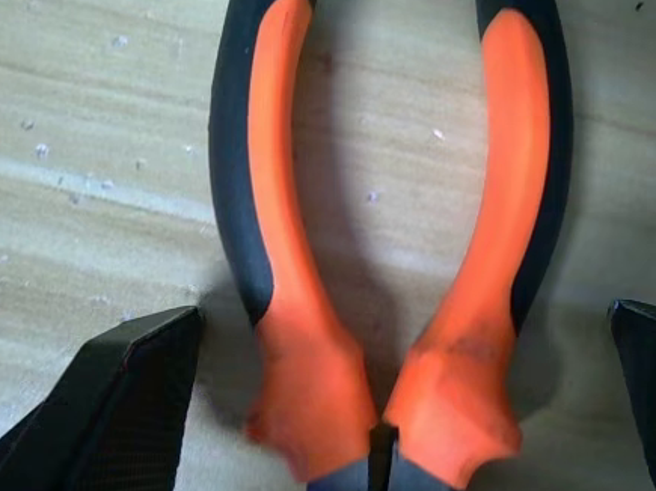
the orange-and-black pliers at <472, 308> depth estimate: 9.2cm
lens-to-surface at <329, 54> distance: 11.6cm
estimated depth of the surface at <356, 464>: 8.7cm
point-to-point distance the surface at <201, 26>–the orange-and-black pliers at <472, 308>: 7.4cm
